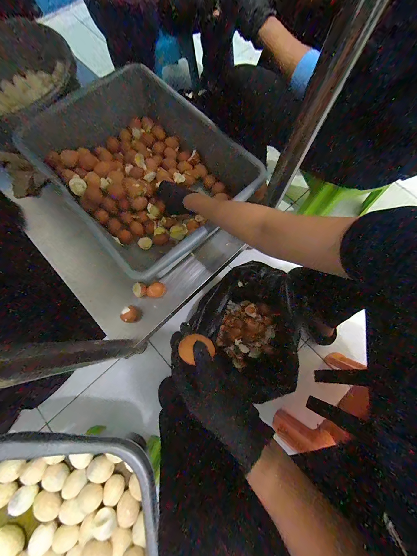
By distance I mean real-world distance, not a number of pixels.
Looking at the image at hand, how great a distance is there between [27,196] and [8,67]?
15.75 inches

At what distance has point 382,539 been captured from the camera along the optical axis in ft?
0.955

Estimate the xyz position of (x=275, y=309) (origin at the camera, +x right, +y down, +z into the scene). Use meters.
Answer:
(0.208, 0.097, 0.665)

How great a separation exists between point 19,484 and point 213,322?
54.3 cm

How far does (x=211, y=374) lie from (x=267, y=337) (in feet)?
0.685

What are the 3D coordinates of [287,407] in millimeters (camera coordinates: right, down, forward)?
(246, 403, 667)

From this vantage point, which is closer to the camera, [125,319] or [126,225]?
[125,319]

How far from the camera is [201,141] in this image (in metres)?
0.665

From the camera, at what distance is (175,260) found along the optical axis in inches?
26.53

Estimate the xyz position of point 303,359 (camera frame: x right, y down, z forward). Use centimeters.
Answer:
(32.7, 27.9, 73.4)

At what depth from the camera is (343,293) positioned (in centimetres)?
58.0

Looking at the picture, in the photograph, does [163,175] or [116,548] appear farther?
[163,175]

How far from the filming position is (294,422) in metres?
0.609

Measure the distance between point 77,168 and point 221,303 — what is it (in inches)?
22.64

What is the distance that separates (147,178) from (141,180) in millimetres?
17

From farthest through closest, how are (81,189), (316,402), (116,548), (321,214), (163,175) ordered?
(321,214), (163,175), (81,189), (316,402), (116,548)

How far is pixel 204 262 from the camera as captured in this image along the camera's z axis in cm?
68.1

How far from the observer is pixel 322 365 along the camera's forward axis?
0.717m

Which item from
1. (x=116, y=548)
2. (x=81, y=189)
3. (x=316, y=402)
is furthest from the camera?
(x=81, y=189)

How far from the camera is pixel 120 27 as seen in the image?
58.5 cm

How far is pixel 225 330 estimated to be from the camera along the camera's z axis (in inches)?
27.16

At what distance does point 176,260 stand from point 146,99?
0.545 meters
